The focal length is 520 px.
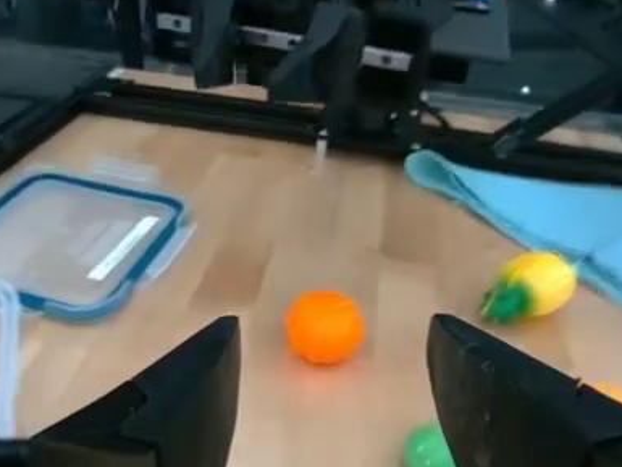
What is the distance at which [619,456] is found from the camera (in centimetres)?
5.6

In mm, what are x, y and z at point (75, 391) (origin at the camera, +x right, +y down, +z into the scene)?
(-145, 97, 308)

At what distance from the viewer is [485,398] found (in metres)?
0.079

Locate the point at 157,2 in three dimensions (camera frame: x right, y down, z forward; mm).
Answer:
(-103, -154, 346)

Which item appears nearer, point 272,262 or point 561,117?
point 272,262

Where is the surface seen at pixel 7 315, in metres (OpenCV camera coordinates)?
(-0.160, 0.043, 0.263)

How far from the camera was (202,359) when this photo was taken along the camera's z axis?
0.267 ft

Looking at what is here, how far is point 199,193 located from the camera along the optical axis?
0.516 metres

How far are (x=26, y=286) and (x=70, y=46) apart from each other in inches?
138.16

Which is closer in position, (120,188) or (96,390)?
(96,390)

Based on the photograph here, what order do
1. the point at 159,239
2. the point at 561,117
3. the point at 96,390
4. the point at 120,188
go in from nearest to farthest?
the point at 96,390 < the point at 159,239 < the point at 120,188 < the point at 561,117

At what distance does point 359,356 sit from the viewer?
0.361 m

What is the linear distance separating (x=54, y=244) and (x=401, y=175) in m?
0.367

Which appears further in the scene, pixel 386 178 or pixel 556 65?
pixel 556 65

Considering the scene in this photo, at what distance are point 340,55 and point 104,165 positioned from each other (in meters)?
0.312

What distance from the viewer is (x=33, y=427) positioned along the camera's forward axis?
0.933 feet

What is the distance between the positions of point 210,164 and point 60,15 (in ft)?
11.123

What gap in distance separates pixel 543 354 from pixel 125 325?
0.987ft

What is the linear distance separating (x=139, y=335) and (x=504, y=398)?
0.318 meters

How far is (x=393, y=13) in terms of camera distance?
31.7cm

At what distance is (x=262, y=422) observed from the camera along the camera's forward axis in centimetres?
30.8

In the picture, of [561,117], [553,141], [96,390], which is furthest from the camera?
[553,141]

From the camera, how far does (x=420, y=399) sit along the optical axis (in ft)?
1.106
